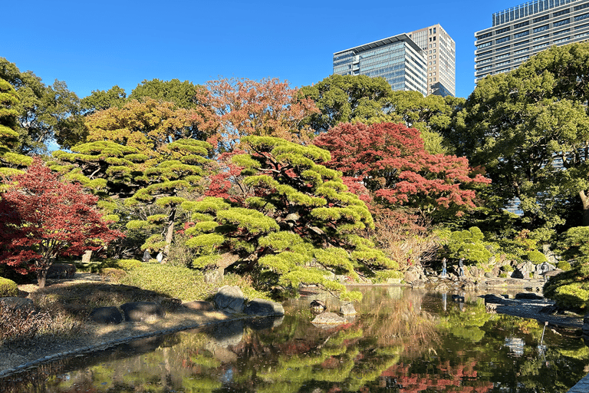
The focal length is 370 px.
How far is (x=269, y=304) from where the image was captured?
37.0 ft

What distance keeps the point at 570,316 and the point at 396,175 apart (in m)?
11.7

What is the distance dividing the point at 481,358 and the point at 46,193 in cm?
1149

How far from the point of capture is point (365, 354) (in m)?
7.34

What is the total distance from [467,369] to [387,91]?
30.3m

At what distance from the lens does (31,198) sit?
33.0 ft

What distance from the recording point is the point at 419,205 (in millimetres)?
21609

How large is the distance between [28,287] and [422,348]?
11.2 m

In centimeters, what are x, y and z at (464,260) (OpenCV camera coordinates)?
(1029, 388, 2219)

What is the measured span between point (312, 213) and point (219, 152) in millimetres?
16586

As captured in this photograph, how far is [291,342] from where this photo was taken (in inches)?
319

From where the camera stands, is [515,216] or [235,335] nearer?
[235,335]

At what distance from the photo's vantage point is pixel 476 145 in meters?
24.8

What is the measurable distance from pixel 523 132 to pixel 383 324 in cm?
1537

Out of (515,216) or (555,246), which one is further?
(515,216)

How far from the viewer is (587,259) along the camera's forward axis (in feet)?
31.9

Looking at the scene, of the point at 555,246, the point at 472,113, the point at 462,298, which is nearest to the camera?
the point at 555,246

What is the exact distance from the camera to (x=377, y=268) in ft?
42.0

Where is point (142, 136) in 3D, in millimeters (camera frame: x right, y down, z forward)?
(-10146, -4012, 24406)

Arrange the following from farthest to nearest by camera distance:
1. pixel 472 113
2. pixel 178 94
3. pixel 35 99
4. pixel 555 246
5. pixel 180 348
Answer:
pixel 178 94, pixel 472 113, pixel 35 99, pixel 555 246, pixel 180 348

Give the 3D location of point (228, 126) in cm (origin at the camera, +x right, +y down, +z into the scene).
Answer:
(-424, -453, 2366)

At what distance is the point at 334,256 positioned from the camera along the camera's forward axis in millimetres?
10617

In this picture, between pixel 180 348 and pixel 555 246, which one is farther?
pixel 555 246
